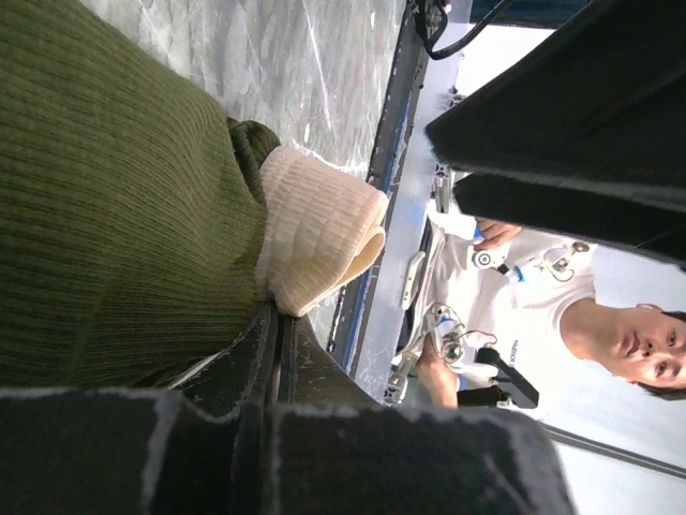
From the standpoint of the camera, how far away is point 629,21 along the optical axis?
0.363 ft

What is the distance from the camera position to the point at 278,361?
0.097 metres

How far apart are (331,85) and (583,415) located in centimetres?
271.7

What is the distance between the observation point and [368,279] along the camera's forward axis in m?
0.408

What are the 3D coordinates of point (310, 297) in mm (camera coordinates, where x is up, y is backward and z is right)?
(-11, -129, -9)

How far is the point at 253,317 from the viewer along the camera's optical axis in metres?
0.126

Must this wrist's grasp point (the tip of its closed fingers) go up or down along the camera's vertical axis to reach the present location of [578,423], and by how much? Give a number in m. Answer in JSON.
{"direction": "down", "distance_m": 0.836}

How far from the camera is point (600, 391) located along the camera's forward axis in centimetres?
248.3

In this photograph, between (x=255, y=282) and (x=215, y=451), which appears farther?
(x=255, y=282)

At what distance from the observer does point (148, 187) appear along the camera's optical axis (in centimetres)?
7.8

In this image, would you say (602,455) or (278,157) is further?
(602,455)

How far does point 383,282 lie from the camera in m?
0.512

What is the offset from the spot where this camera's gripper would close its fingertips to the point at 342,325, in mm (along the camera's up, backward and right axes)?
(-36, -222, 17)

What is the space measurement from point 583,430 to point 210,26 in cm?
281.5

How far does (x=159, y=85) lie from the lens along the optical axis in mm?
81

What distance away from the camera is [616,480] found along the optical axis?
2368 millimetres

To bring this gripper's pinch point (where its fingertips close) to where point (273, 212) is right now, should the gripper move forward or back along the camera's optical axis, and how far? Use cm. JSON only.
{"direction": "back", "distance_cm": 2.1}

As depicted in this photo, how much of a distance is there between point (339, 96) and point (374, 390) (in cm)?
51.9

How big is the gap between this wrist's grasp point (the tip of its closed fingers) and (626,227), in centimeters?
11.9

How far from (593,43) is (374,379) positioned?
0.577 meters

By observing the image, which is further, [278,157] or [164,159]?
[278,157]

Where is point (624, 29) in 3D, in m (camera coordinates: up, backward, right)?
(0.052, -0.111, 0.064)

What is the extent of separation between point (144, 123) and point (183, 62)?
4.7 cm

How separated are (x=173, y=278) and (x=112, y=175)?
2.6cm

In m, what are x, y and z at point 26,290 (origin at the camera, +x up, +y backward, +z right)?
(-0.004, -0.058, -0.042)

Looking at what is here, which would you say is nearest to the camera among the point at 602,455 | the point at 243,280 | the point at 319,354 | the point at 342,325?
the point at 319,354

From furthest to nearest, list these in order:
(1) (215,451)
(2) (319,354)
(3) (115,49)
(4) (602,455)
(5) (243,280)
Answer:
(4) (602,455), (5) (243,280), (2) (319,354), (3) (115,49), (1) (215,451)
